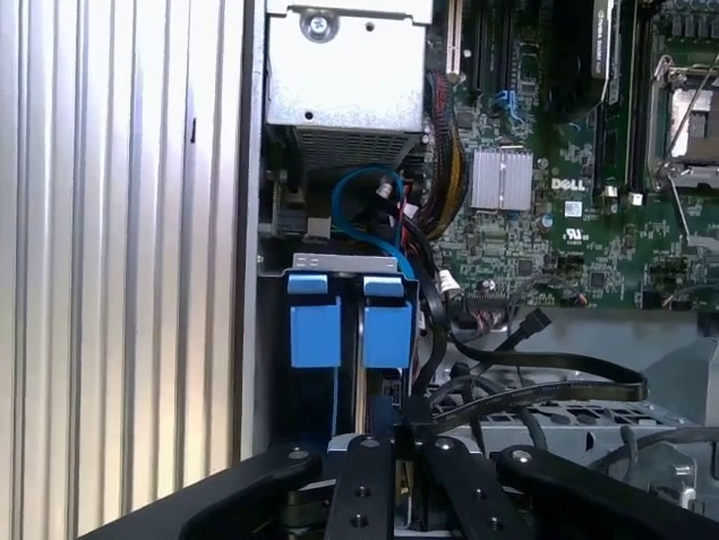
Question: If I'm looking through this camera, how far away is the surface at (94, 180) in cm?
Answer: 32.8 cm

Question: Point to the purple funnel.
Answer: I can't tell, because I don't see any purple funnel.

Question: motherboard visible? (Y/N)
Answer: Y

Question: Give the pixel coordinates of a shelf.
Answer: This image doesn't seem to have a shelf in it.

